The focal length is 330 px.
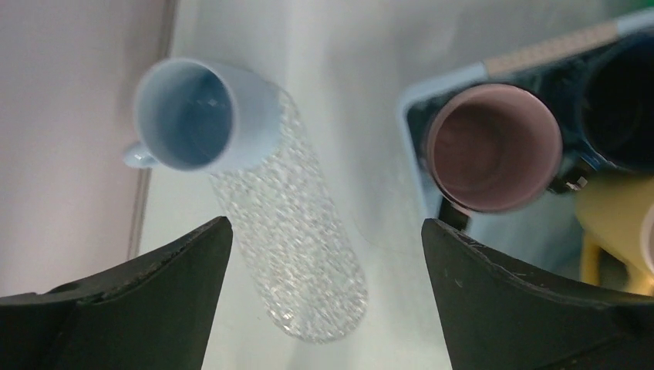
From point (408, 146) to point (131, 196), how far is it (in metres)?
0.355

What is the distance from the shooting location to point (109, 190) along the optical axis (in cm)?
38.2

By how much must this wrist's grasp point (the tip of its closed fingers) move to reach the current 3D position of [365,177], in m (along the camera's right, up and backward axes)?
(0.038, 0.027, -0.182)

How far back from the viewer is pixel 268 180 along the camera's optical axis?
1.145 feet

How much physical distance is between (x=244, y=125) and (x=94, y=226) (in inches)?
9.82

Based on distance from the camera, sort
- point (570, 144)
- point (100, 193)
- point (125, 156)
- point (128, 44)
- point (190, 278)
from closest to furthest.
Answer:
point (190, 278) < point (570, 144) < point (125, 156) < point (128, 44) < point (100, 193)

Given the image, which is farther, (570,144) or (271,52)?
(271,52)

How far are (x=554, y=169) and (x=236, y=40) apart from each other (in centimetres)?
30.1

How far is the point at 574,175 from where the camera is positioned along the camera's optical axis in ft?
0.756

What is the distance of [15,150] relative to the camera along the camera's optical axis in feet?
0.892

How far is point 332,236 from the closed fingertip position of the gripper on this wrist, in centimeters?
20.0

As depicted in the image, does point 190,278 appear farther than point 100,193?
No

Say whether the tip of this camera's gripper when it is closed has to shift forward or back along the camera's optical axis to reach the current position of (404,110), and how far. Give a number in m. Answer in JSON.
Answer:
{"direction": "forward", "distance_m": 0.088}

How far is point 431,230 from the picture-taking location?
0.448 ft

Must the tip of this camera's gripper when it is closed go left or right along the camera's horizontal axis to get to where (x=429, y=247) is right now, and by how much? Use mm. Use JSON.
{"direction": "right", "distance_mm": 44}

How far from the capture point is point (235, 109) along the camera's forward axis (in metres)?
0.248

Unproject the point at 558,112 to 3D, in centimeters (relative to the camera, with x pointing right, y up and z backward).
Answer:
(16.8, 5.3, -24.1)

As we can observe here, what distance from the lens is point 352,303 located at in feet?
1.160

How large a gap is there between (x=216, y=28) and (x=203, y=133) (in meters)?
0.107

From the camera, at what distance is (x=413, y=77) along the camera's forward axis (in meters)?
0.310

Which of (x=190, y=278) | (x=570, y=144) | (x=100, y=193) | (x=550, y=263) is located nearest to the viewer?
(x=190, y=278)

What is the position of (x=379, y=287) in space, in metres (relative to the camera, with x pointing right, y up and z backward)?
(0.052, -0.106, -0.346)

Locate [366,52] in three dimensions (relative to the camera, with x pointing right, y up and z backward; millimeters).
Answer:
(35, 126, -314)

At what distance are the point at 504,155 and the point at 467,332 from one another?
0.235m

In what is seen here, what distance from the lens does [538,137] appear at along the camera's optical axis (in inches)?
9.08

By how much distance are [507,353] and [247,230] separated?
31.2 centimetres

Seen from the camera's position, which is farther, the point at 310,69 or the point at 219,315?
the point at 219,315
